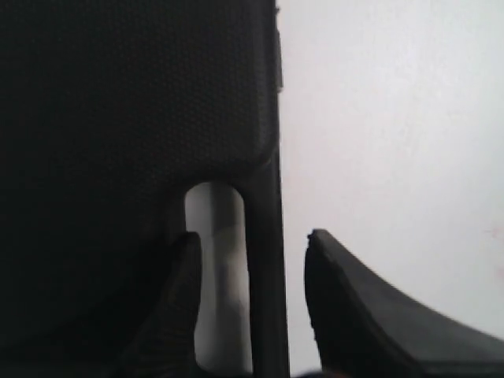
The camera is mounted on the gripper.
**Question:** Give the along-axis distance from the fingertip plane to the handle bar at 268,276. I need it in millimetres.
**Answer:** 6

